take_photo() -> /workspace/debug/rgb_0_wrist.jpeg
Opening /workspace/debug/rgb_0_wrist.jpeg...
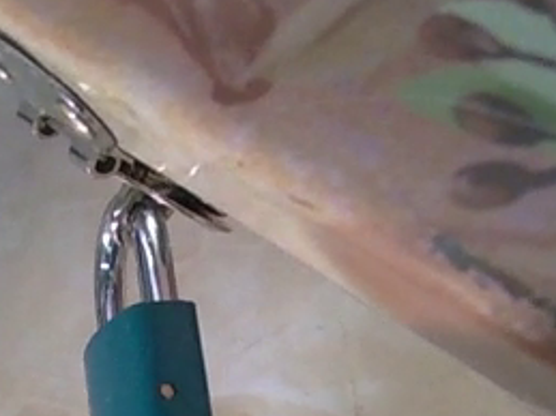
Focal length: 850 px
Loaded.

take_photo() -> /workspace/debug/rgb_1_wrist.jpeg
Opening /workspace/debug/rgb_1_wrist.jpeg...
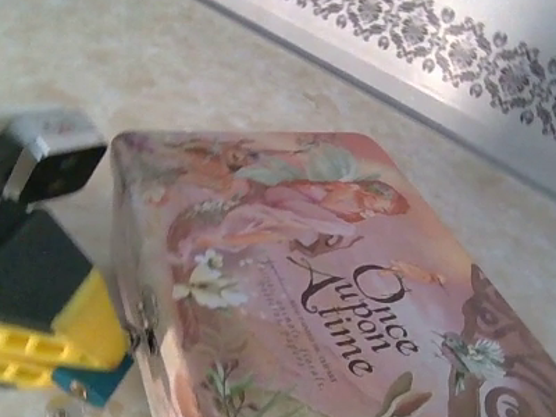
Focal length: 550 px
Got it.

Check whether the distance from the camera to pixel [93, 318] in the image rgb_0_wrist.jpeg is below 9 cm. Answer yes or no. no
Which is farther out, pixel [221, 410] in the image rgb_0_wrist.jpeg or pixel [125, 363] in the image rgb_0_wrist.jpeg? Looks like pixel [221, 410] in the image rgb_0_wrist.jpeg.
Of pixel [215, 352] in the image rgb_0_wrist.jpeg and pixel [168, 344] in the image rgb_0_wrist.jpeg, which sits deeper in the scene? My answer is pixel [215, 352] in the image rgb_0_wrist.jpeg.
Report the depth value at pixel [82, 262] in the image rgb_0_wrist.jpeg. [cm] Depth: 17.5 cm.
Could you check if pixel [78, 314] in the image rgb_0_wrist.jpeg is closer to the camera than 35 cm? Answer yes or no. yes
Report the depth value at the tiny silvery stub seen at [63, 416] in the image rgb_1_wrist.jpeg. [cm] It's about 28.6 cm away.
